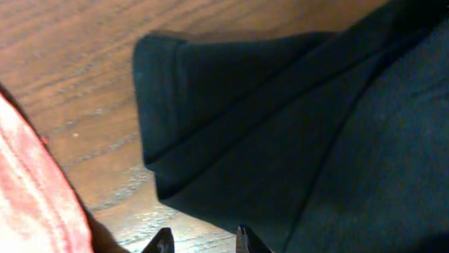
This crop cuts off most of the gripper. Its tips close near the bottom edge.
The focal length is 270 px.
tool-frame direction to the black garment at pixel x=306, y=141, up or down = up
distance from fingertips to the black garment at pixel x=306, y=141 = 6.4cm
